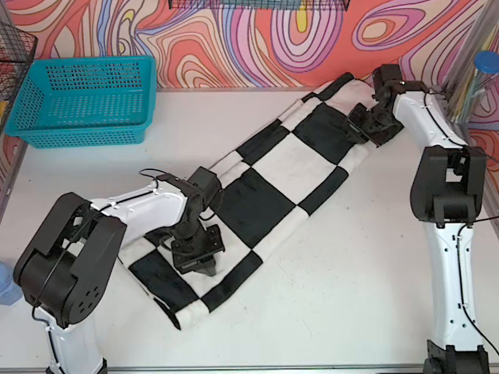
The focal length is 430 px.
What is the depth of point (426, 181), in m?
0.690
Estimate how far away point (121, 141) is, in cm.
107.8
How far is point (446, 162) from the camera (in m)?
0.681
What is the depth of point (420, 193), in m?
0.713
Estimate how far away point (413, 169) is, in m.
1.056
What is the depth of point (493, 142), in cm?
108.1
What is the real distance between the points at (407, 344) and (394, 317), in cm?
5.1
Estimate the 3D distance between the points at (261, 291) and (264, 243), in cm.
9.8
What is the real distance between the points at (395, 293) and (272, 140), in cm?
44.1
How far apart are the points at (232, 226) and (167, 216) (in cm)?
32.1
